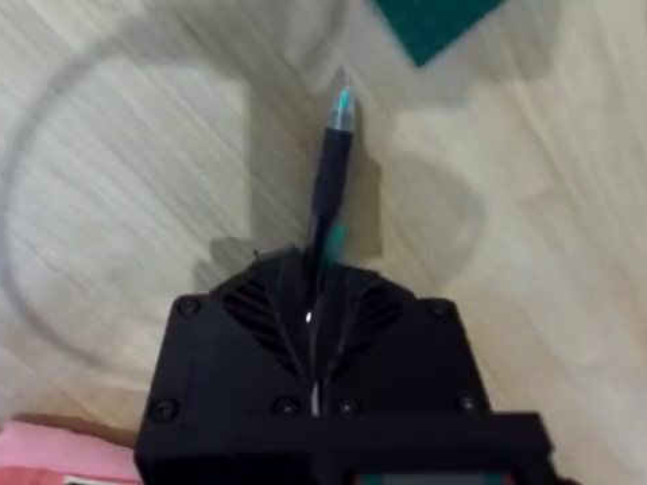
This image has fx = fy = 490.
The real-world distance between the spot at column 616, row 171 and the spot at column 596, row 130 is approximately 2.3 centimeters.
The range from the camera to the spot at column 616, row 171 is 21.9 centimeters.
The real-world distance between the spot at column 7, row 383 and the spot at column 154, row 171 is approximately 11.6 centimeters.
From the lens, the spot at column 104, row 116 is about 18.0 centimeters away.
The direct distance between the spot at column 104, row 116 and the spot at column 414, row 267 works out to 14.0 centimeters.
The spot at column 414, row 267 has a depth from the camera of 22.0 centimeters.
